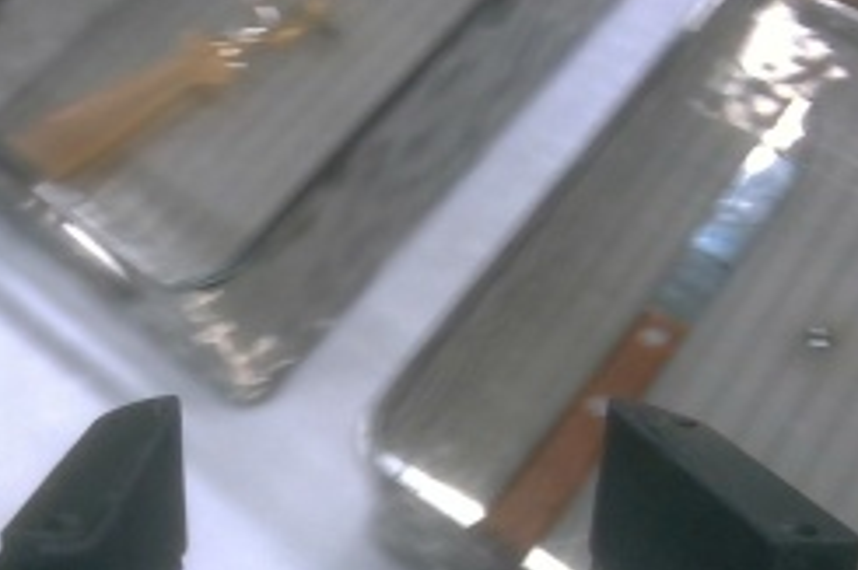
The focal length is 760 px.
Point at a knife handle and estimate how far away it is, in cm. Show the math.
Pixel: (82, 134)
Opposite edges: (111, 84), (138, 133)
Size in pixels = √((138 − 111)² + (133 − 84)²) = 56 px
True size ≈ 1.9 cm
Distance = focal length × true size / size in pixels = 760 × 1.9 / 56 = 25.8 cm
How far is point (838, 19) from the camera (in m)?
0.270
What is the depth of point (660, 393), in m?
0.224
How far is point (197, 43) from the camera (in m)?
0.266
